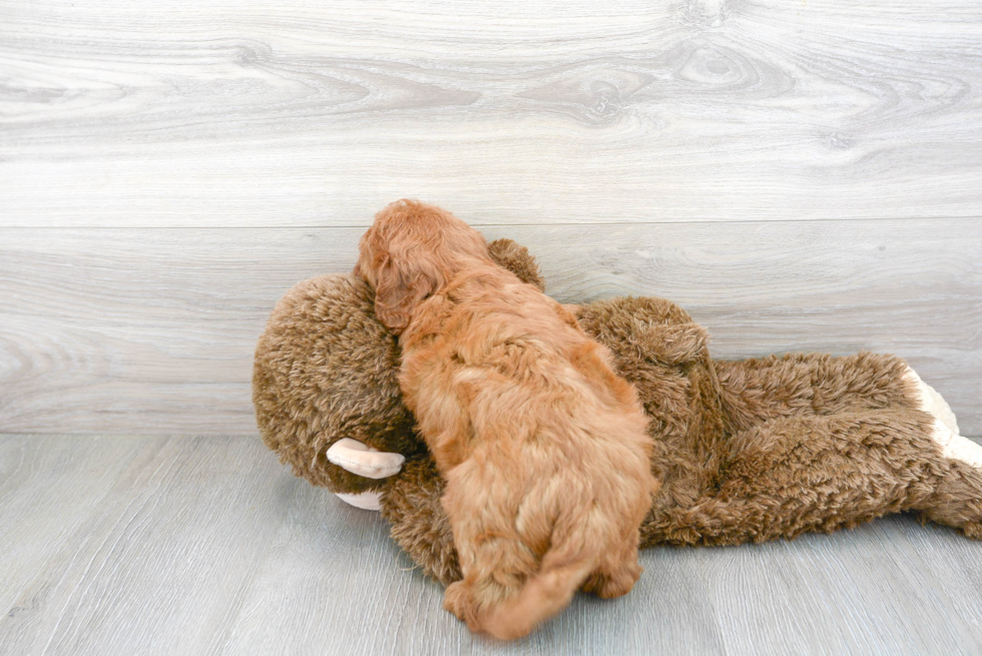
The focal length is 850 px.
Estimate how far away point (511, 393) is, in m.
0.574
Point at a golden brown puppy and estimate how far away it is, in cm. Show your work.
Position in the image: (512, 424)
Endpoints: (413, 201), (584, 589)
Size in the image = sqrt((584 - 413)**2 + (589 - 201)**2) = 424 px
Actual size ~ 29.0 cm
Depth = focal length * actual size / size in the image = 850 * 29.0 / 424 = 58.1 cm
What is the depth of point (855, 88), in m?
0.725
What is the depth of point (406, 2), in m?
0.715
